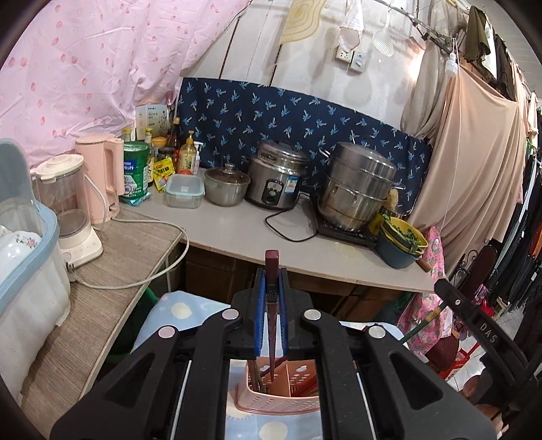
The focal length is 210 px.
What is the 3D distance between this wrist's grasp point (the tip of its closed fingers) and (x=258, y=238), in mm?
562

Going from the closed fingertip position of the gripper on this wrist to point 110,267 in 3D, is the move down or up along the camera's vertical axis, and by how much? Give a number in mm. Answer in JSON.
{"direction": "down", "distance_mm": 75}

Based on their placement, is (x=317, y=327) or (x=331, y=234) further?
(x=331, y=234)

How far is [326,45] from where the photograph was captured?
82.4 centimetres

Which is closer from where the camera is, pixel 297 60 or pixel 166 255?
pixel 166 255

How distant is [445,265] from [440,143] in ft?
2.655

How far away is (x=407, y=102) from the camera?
929mm

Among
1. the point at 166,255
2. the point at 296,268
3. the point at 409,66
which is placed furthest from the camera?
the point at 409,66

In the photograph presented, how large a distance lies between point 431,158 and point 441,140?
0.133 m

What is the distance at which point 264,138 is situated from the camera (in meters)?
1.011

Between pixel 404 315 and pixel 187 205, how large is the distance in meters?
1.125

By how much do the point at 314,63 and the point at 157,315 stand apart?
1.282 meters

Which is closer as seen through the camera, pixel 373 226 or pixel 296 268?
pixel 296 268

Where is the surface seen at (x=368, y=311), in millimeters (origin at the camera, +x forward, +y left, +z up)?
(893, -486, -465)

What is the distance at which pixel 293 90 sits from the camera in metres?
0.971

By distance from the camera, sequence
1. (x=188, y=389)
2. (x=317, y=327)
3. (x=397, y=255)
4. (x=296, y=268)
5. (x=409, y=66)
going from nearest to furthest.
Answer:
(x=188, y=389) → (x=317, y=327) → (x=296, y=268) → (x=397, y=255) → (x=409, y=66)

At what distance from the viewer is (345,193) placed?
736mm

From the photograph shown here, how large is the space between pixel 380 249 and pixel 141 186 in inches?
38.11

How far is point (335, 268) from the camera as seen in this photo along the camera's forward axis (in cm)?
65.4

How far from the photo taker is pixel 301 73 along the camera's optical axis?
92.3 centimetres

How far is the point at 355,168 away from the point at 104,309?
835 millimetres

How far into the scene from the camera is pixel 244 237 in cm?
67.7

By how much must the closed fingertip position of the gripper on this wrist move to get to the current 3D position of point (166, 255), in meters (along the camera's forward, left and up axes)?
(0.337, 0.262, -0.054)

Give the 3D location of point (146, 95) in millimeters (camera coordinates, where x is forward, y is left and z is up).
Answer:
(692, 569, 559)

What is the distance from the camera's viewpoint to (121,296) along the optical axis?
31.6 centimetres

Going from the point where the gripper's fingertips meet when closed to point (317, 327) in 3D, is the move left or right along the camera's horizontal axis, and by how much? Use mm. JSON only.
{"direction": "right", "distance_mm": 17}

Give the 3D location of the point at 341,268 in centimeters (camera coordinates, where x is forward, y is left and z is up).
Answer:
(65.9, -23.5, -16.6)
